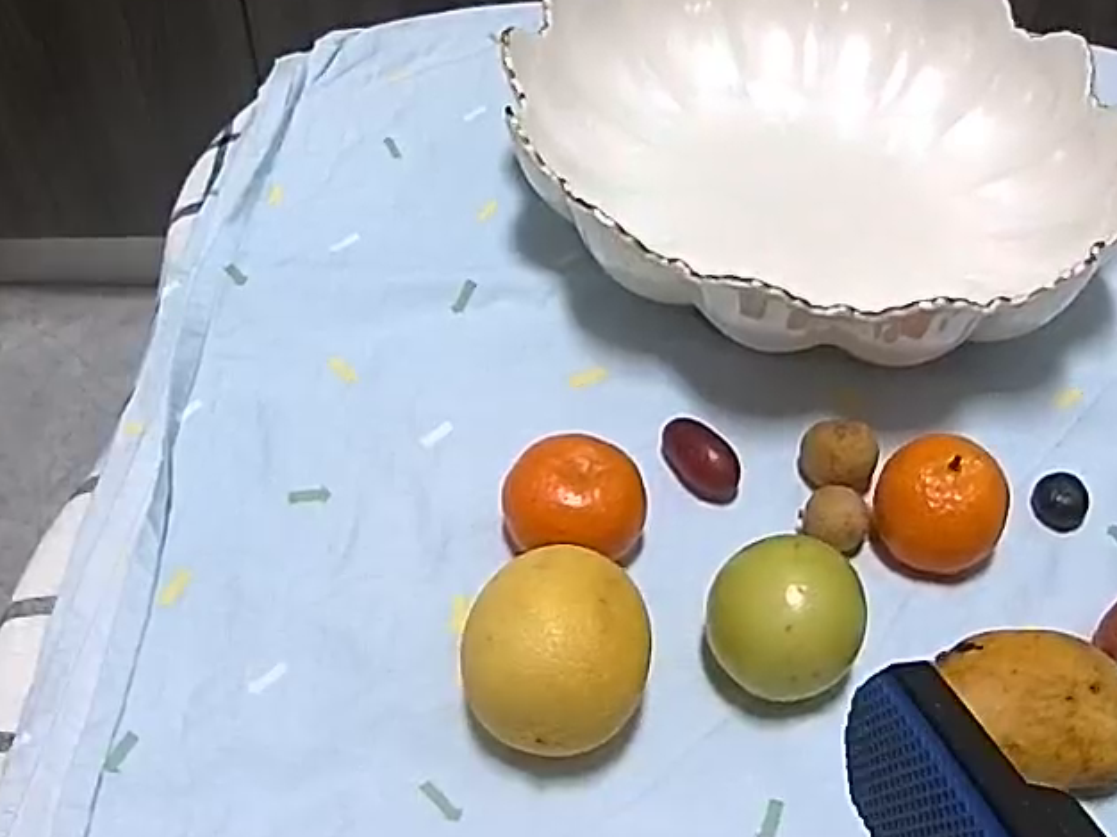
How much jaw opening does the round yellow fruit at (555, 639) require? A rough figure will do. Answer: ~52 mm.
